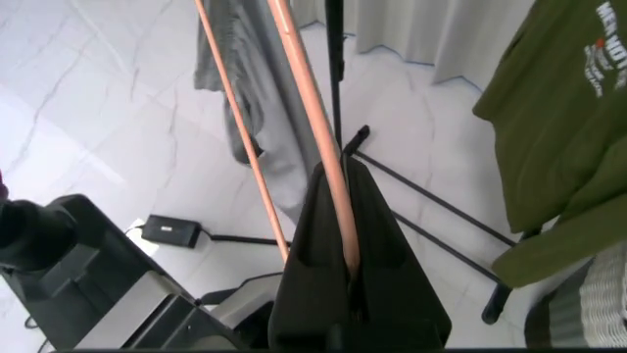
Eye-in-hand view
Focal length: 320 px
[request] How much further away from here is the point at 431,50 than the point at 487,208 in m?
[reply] 0.25 m.
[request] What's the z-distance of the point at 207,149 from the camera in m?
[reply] 1.38 m.
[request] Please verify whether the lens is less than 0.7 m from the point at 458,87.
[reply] No.
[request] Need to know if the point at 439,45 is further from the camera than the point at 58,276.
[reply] Yes.
